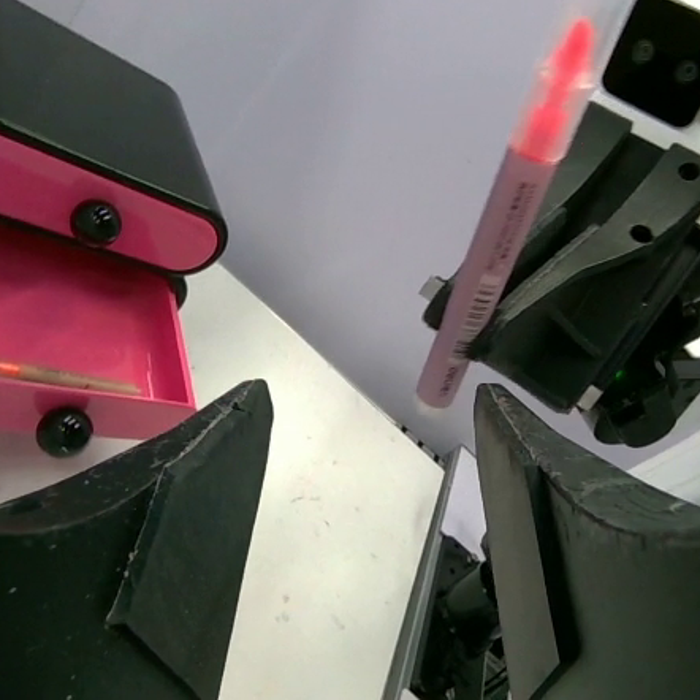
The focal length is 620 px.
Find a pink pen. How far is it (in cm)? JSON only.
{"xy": [539, 141], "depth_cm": 12.1}
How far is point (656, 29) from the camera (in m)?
0.227
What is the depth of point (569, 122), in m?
0.120
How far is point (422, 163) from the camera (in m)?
0.745
